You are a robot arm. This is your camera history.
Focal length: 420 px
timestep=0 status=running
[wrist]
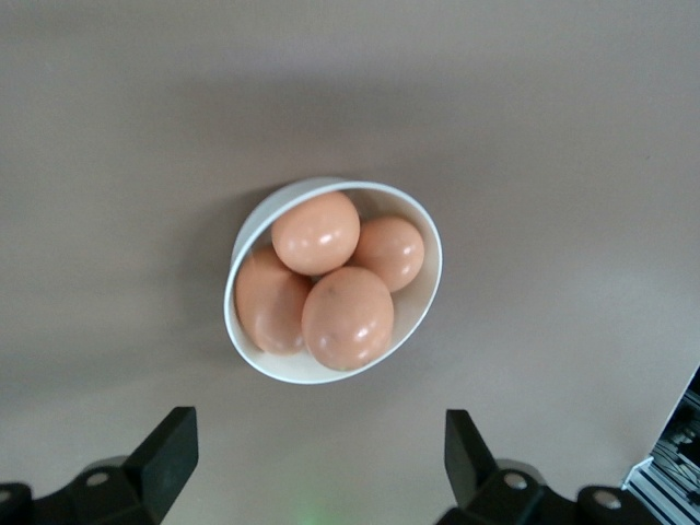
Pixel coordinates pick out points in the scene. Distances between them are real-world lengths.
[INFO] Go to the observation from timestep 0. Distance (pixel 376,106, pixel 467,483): 0.182 m
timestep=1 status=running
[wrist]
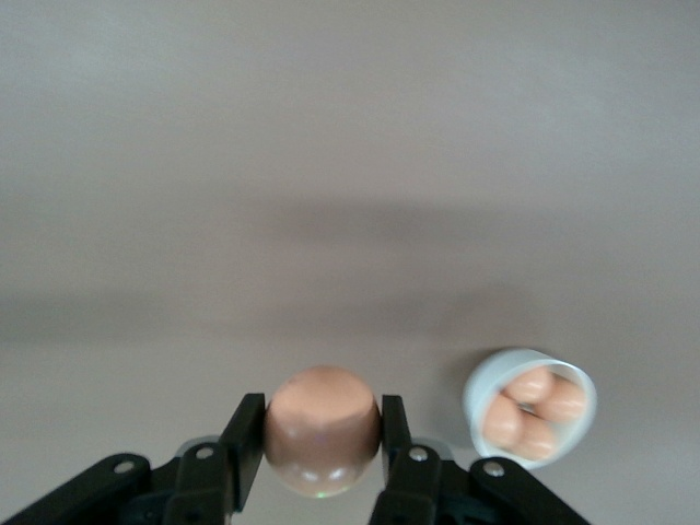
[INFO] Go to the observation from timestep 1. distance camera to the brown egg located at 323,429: 0.140 m
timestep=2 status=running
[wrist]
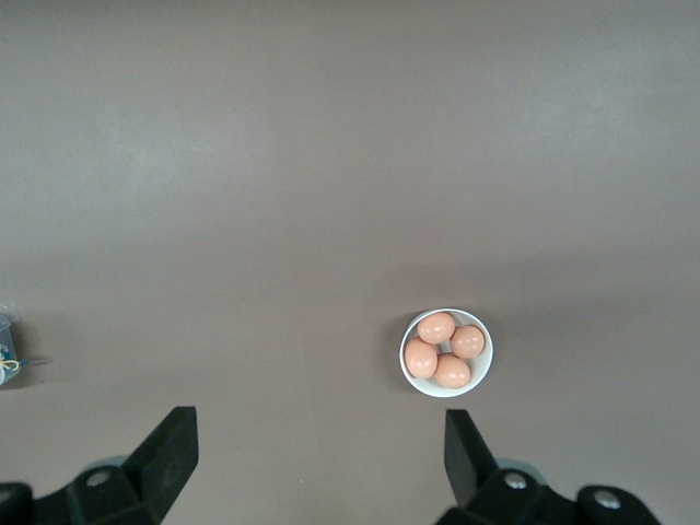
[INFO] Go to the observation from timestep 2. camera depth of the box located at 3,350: 0.546 m
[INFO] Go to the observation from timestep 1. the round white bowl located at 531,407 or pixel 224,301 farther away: the round white bowl located at 531,407
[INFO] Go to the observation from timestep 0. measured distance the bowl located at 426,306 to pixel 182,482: 0.153 m
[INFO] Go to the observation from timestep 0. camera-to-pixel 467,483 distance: 0.118 m
